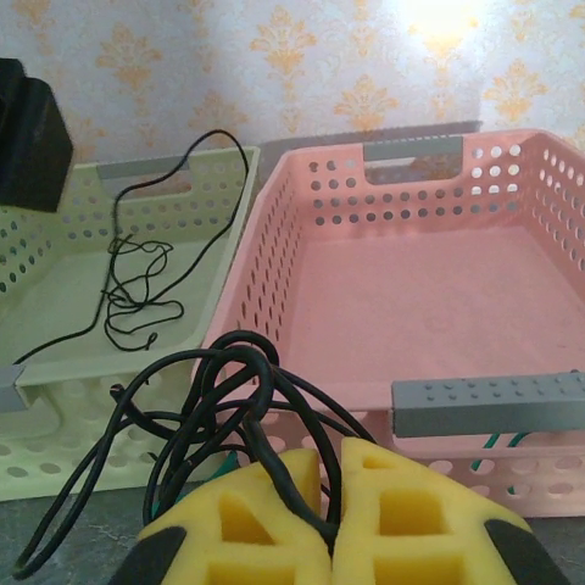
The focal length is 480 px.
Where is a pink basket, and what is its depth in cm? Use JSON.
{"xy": [531, 262], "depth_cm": 35.5}
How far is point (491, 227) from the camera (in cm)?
40.7
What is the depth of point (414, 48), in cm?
42.9
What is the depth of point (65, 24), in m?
0.416
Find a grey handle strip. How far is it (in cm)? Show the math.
Location: (430, 145)
Endpoints: (363, 152), (462, 144)
Apparent size = √((462 - 363)² + (152 - 144)²) = 99 px
Real size ≈ 8.0 cm
Depth = focal length × real size / apparent size = 480 × 8.0 / 99 = 38.8 cm
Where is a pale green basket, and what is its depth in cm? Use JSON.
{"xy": [20, 274], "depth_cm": 38.1}
